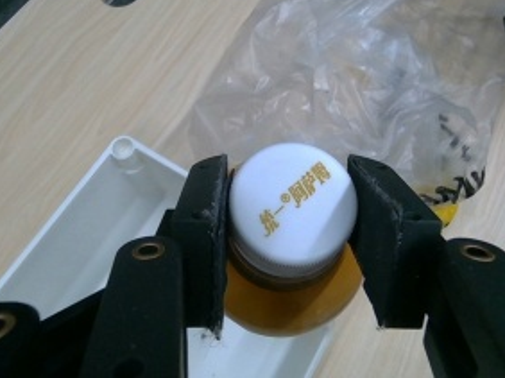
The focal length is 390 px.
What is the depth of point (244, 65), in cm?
34.0
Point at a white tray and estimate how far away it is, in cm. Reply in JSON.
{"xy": [110, 212], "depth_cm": 32.4}
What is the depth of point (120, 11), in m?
0.440
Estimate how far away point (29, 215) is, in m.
0.355
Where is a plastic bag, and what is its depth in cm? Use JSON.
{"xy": [369, 65], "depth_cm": 39.5}
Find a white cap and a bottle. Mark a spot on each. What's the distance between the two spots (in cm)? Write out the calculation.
White cap: at (292, 199), depth ≈ 9.1 cm
Bottle: at (294, 276), depth ≈ 9.1 cm
Difference in the image plane ≈ 1.8 cm
Depth difference = 9.1 − 9.1 = 0.0 cm
Straight-line distance = √(difference in the image plane² + depth difference²) = √(1.8² + 0.0²) = 1.8 cm
